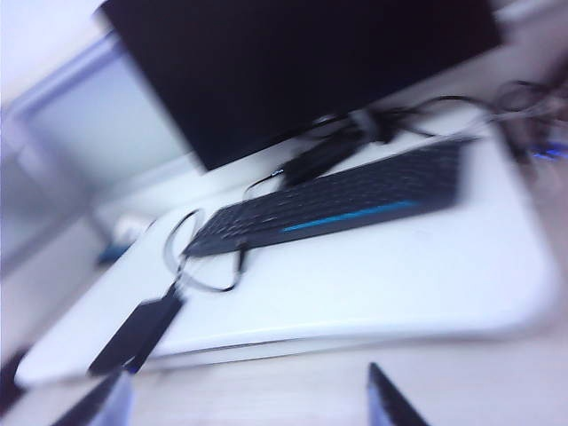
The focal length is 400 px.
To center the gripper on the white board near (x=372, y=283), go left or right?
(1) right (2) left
(1) right
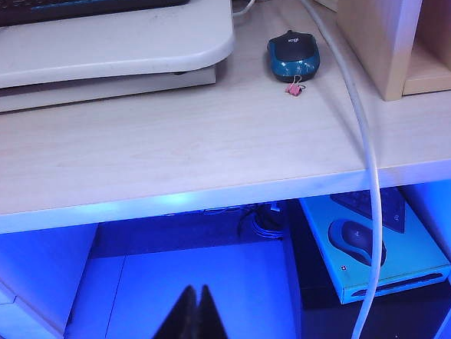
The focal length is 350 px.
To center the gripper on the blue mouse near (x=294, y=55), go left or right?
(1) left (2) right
(2) right
